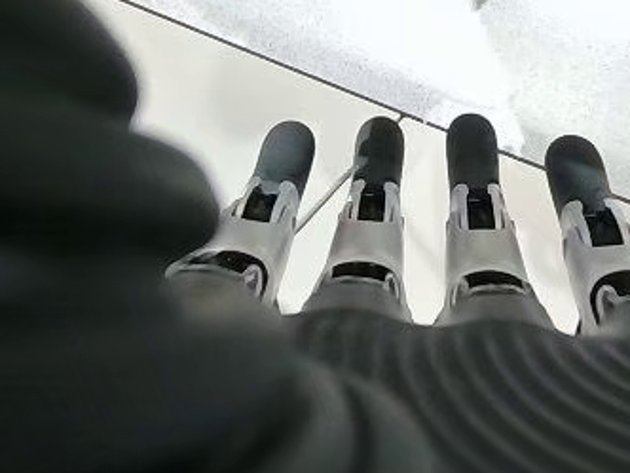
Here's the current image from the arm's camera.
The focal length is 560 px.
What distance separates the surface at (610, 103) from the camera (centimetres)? 48.2 centimetres
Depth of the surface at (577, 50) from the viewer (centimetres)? 47.5 centimetres
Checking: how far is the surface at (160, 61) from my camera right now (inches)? 18.5 inches
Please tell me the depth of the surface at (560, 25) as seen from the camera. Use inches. 18.6 inches
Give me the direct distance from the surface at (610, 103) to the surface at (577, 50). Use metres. 0.058 metres
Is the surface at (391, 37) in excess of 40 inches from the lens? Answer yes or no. no
